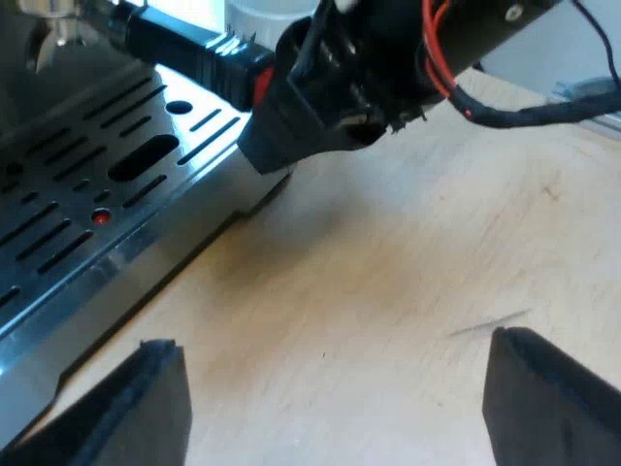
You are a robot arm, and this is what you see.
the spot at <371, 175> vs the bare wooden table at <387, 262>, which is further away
spot at <371, 175>
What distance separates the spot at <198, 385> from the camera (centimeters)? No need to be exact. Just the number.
33
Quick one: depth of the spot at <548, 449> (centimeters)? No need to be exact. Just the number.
9
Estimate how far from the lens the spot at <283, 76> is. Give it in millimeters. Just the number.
233
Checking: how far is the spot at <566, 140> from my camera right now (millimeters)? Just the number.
549
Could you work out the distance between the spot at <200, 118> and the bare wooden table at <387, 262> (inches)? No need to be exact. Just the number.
6
